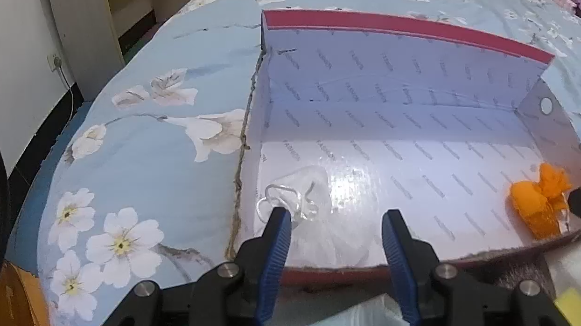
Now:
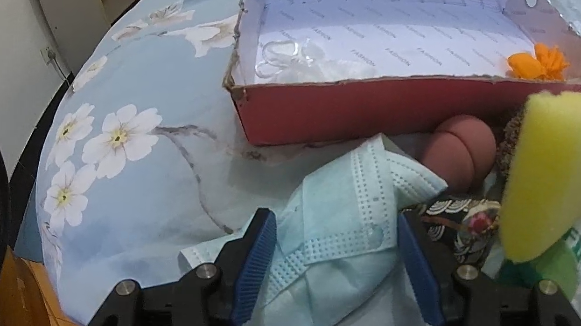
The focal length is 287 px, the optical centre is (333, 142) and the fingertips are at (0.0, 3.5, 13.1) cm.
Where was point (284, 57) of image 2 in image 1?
[285, 199]
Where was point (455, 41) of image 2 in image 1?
[462, 161]
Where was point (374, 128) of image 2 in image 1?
[367, 283]
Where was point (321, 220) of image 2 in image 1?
out of view
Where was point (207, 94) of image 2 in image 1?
[208, 213]
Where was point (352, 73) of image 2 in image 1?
[352, 233]
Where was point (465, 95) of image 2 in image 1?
[459, 263]
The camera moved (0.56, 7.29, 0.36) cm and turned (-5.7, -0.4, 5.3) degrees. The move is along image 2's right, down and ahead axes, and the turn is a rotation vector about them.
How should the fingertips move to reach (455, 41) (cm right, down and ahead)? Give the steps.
In image 1: (462, 161)
Lens distortion: too large to triangulate
Depth ≈ 22.4 cm
Right of the camera ≈ 10.7 cm
Down from the camera ≈ -8.9 cm
From the fingertips = (right, down, depth) - fingertips = (10.7, -8.9, 22.4) - (0.0, 3.5, 13.1) = (10.7, -12.4, 9.3) cm
Between the fingers? no
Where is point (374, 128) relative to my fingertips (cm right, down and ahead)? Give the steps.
In image 1: (367, 283)
Lens distortion: too large to triangulate
Depth ≈ 15.6 cm
Right of the camera = (x - centre x) * depth / focal length = (374 - 333) * 15.6 / 287 = 2.2 cm
Down from the camera = (y - centre y) * depth / focal length = (128 - 142) * 15.6 / 287 = -0.8 cm
From the fingertips = (right, down, depth) - fingertips = (2.2, -0.8, 15.6) - (0.0, 3.5, 13.1) = (2.2, -4.3, 2.5) cm
Between the fingers? no
